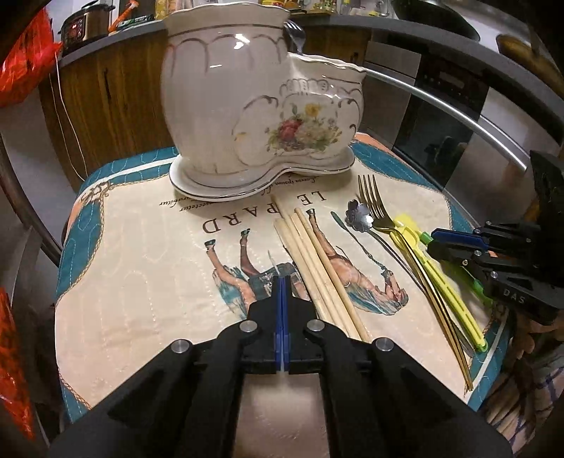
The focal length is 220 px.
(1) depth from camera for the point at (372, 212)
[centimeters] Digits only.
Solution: 19.1
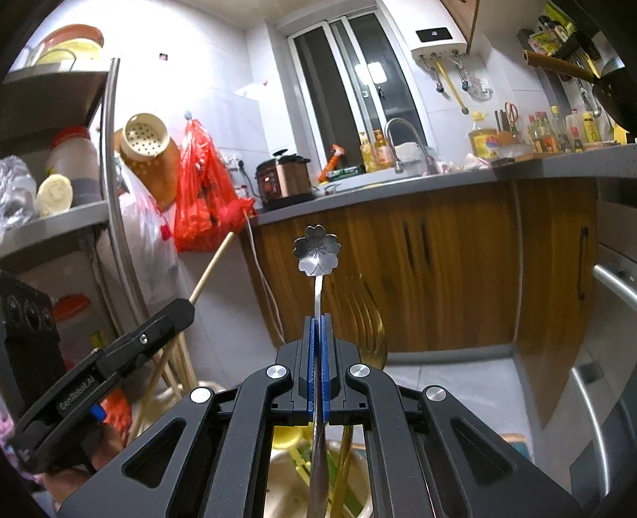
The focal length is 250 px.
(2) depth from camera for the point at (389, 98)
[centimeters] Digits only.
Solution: 130.5
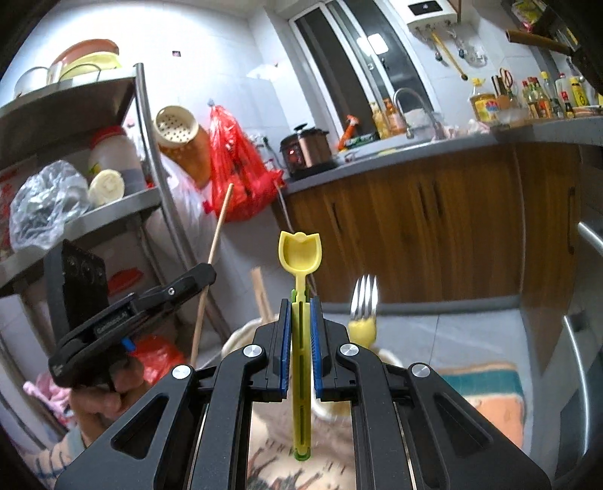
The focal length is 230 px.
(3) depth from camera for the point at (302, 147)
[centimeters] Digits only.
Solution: 114.0
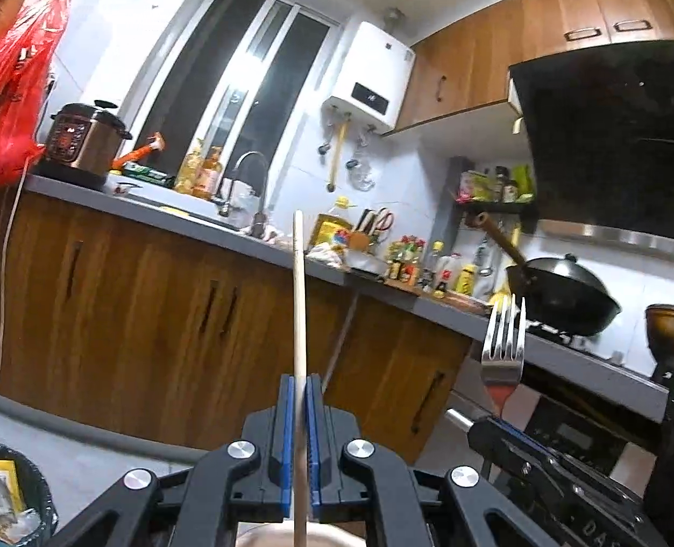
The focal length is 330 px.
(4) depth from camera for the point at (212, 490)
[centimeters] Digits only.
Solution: 6.0
